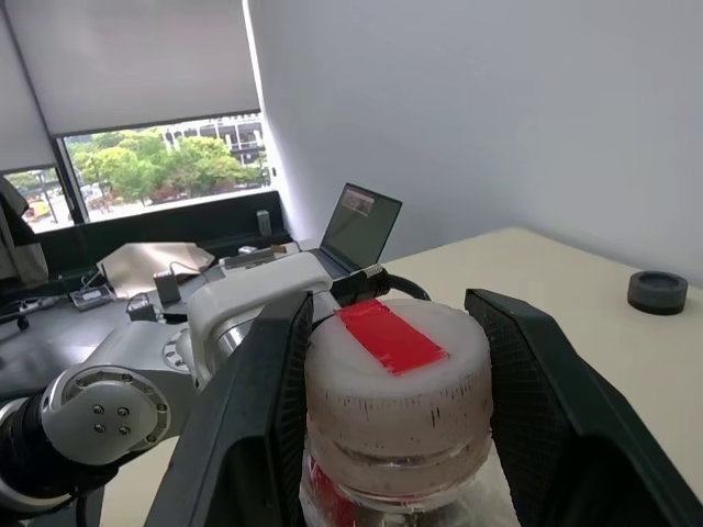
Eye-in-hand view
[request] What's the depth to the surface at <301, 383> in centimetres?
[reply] 8.1 cm
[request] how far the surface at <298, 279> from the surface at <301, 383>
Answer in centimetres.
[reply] 6.7 cm
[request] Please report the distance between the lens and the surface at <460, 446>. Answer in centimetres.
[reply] 7.7 cm
